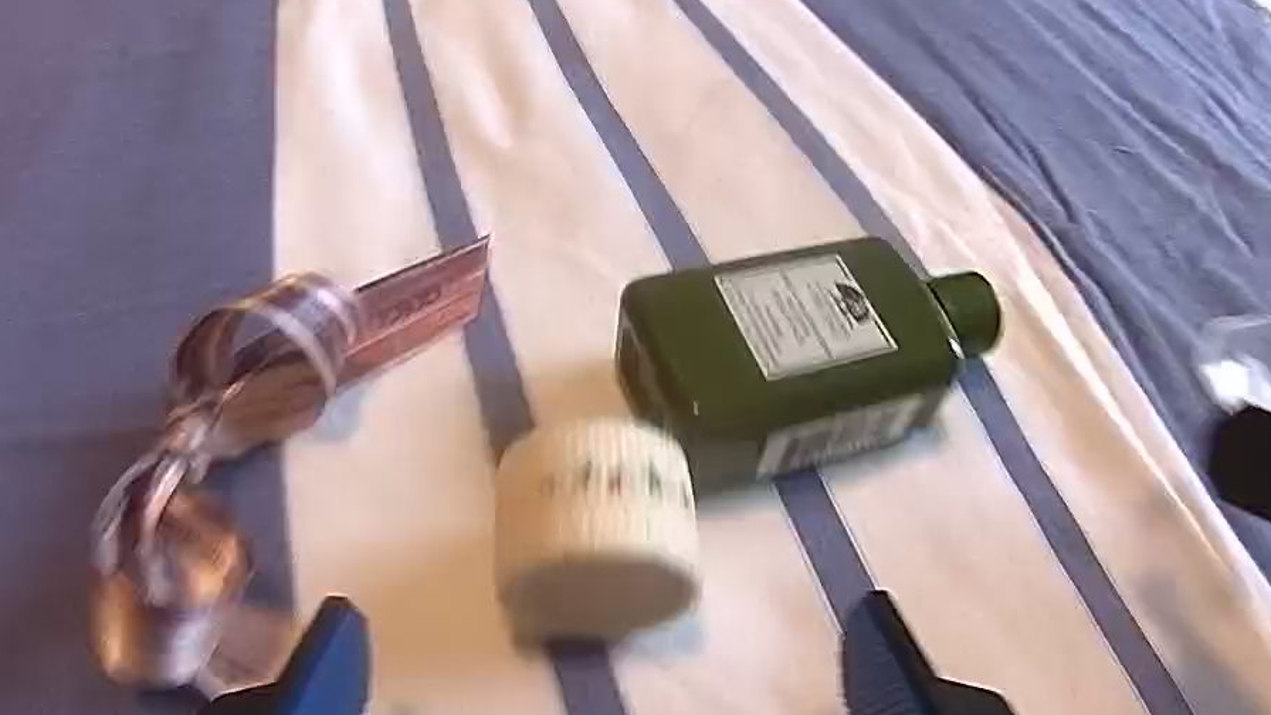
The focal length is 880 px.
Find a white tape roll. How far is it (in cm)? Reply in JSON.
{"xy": [596, 532], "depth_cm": 12.7}
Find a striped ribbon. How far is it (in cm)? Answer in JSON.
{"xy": [285, 388], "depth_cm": 15.8}
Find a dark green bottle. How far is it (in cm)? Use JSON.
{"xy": [800, 355], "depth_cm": 16.0}
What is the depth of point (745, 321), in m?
0.164
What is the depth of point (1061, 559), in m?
0.160
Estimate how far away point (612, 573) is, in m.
0.129
